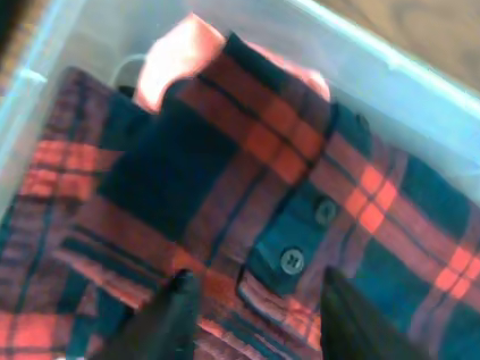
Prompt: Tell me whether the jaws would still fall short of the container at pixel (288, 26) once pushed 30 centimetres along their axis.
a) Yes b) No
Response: b)

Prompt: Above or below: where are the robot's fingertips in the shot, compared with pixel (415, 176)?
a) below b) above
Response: a)

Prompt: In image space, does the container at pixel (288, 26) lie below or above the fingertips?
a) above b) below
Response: a)

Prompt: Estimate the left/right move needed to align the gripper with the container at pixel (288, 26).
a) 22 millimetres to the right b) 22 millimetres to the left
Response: a)

